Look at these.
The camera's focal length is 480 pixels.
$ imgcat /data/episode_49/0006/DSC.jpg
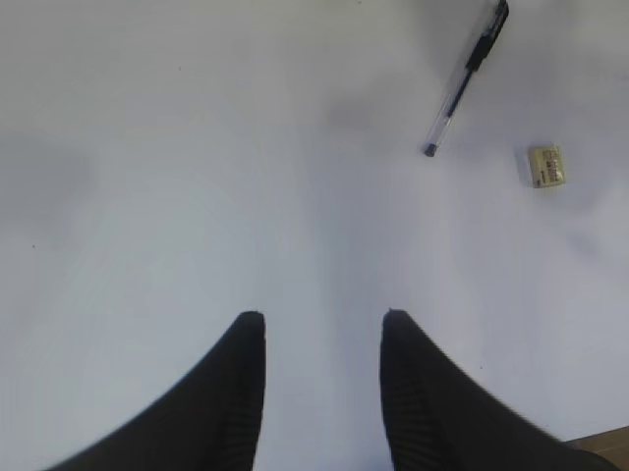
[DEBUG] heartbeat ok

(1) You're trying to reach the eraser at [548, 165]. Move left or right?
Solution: right
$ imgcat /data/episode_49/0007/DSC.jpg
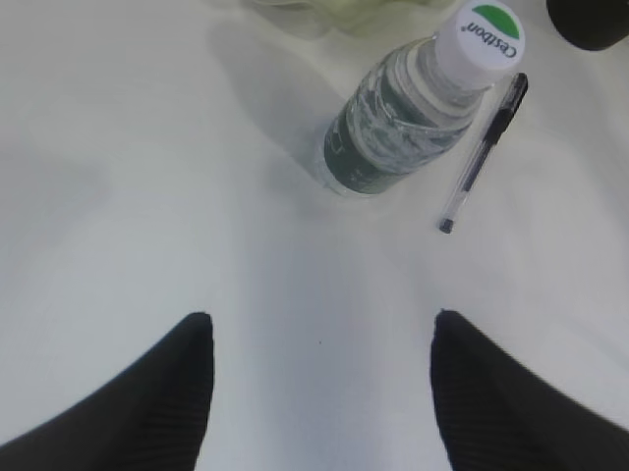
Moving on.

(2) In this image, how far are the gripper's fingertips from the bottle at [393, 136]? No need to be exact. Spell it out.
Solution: fifteen centimetres
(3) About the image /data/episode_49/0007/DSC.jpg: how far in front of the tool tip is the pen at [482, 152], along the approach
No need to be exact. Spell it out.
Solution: twenty-eight centimetres
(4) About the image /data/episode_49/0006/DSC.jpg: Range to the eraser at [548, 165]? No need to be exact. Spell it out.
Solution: forty centimetres
